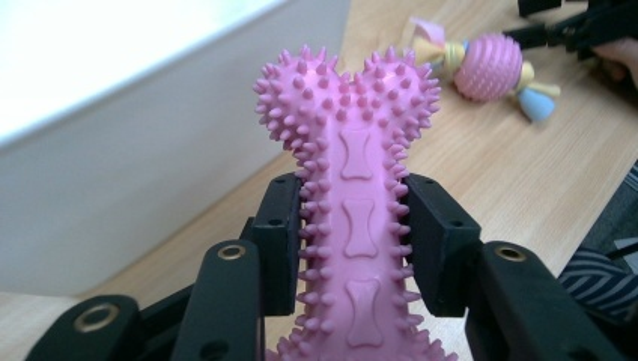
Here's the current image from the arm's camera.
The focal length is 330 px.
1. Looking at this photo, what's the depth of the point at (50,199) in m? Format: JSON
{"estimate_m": 0.125}
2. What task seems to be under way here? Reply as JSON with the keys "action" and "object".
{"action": "grasping", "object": "toy"}
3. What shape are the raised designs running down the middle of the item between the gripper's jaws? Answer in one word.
Bones
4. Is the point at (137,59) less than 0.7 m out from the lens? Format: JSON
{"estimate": true}
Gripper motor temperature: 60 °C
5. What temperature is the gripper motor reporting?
The gripper motor is reporting 60 °C.
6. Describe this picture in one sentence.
A black gripper holds a pink spiky bone-shaped toy beside a white bin on a wooden table, with another pink toy and part of a second gripper in the background.
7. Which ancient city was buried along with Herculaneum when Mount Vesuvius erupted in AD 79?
Pompeii was buried along with Herculaneum in that eruption.
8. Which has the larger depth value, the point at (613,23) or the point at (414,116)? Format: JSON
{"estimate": "point at (613,23)"}
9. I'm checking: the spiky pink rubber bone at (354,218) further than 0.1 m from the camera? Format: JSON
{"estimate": false}
